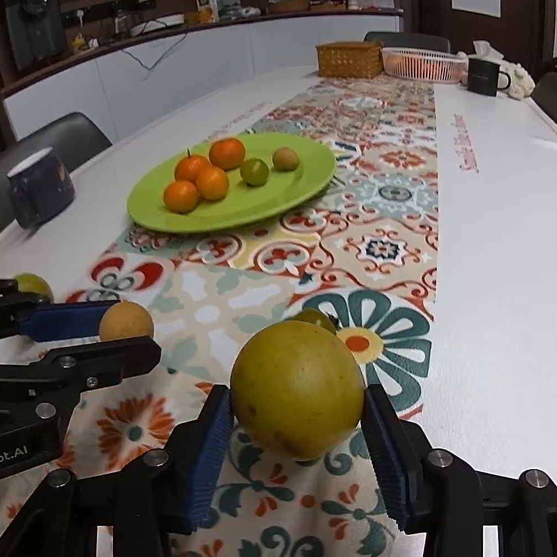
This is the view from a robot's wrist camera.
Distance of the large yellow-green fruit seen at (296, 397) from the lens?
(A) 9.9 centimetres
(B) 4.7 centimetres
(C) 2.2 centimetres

(A) 9.9 centimetres

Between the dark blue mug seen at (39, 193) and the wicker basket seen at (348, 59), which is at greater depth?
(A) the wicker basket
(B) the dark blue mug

(A) the wicker basket

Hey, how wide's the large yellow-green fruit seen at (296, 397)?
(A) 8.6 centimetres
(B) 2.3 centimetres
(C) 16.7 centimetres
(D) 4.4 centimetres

(D) 4.4 centimetres

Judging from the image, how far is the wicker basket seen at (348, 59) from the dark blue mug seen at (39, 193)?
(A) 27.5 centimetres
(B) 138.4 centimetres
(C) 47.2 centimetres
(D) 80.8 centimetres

(D) 80.8 centimetres

